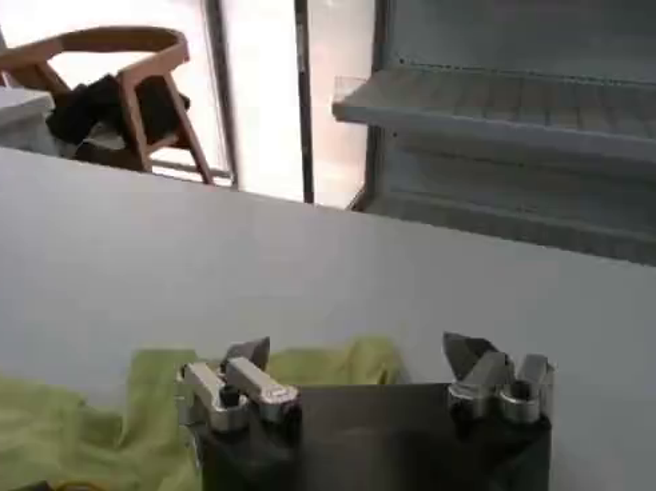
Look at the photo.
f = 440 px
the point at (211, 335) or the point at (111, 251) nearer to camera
The point at (211, 335)
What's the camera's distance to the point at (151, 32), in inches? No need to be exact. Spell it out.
Sixty-four inches
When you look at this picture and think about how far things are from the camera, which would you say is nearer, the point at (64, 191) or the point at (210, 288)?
The point at (210, 288)
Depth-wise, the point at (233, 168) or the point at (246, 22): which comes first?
The point at (246, 22)
